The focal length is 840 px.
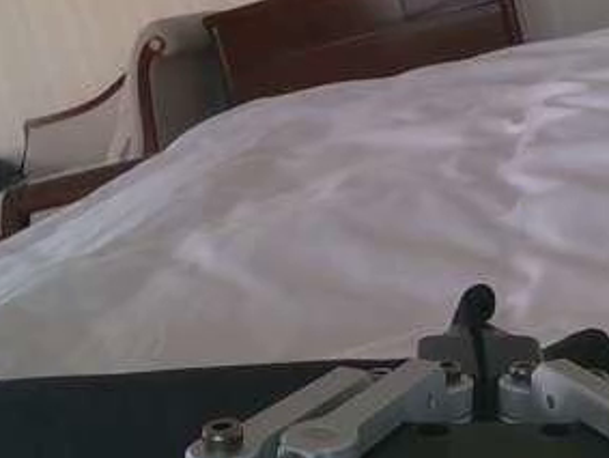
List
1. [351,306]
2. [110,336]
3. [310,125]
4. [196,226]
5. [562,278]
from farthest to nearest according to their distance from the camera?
[310,125], [196,226], [110,336], [351,306], [562,278]

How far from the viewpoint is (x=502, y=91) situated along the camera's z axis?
997 millimetres

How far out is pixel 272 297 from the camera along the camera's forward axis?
56.2cm

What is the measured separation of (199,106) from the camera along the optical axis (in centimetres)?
343.7

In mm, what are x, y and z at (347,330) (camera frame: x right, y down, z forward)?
(26, 58, 493)

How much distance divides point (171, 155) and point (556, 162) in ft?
2.886

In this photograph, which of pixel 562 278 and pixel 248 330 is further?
pixel 248 330

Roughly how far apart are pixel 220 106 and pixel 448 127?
2789mm

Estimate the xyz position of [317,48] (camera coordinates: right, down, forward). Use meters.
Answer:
(0.052, -0.683, 3.168)

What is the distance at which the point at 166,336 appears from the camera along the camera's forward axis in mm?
557

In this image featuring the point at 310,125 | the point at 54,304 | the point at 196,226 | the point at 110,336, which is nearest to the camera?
the point at 110,336

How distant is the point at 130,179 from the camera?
51.41 inches

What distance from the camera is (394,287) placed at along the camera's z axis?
52.3 centimetres

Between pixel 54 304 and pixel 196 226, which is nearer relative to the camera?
pixel 54 304

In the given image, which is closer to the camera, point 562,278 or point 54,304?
point 562,278

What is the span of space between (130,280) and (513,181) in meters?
0.302

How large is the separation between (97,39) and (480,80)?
308.8cm

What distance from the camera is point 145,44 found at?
10.079 feet

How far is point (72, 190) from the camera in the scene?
1.894 meters

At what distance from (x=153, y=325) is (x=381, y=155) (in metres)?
0.364

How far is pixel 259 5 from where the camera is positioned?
3187mm

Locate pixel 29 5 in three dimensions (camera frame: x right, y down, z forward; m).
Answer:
(-1.238, -1.025, 3.976)

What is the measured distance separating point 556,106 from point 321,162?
0.277 m
